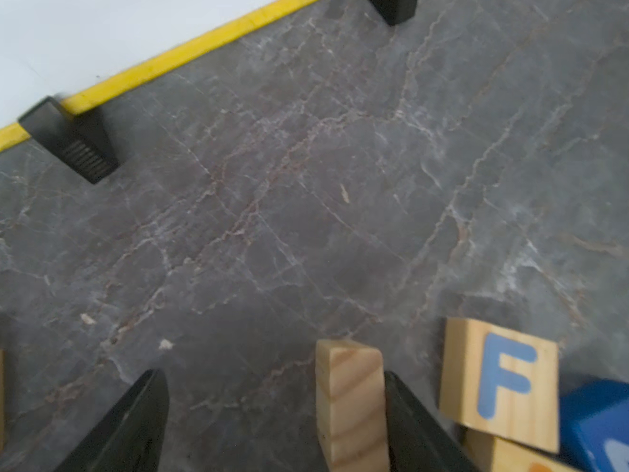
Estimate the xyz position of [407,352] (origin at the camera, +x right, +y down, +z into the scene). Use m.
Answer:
(0.032, 0.038, 0.124)

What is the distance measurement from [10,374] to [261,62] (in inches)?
5.85

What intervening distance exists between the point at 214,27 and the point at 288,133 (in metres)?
0.047

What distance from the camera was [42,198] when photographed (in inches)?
4.34

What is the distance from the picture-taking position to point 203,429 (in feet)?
0.352

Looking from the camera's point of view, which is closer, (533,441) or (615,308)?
(533,441)

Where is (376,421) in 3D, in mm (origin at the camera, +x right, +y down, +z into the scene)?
(15, 45, 90)

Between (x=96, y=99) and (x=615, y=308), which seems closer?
(x=96, y=99)

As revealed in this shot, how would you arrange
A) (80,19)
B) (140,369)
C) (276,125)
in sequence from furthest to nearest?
(276,125) > (140,369) > (80,19)

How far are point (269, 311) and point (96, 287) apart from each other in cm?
6.5

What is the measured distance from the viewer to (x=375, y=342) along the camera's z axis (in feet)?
0.404

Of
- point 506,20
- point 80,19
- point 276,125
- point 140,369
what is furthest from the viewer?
point 506,20

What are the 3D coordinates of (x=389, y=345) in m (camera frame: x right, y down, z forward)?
(0.026, 0.036, 0.124)

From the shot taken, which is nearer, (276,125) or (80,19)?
(80,19)

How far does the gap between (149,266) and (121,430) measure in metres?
0.057

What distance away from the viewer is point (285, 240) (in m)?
0.124

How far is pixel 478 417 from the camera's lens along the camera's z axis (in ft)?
0.363

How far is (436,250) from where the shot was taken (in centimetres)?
13.4

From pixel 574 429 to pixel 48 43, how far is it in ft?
0.632

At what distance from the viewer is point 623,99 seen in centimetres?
16.4

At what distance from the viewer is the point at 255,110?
5.24 inches

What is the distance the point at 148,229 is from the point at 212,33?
72mm

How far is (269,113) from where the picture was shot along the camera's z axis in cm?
13.4
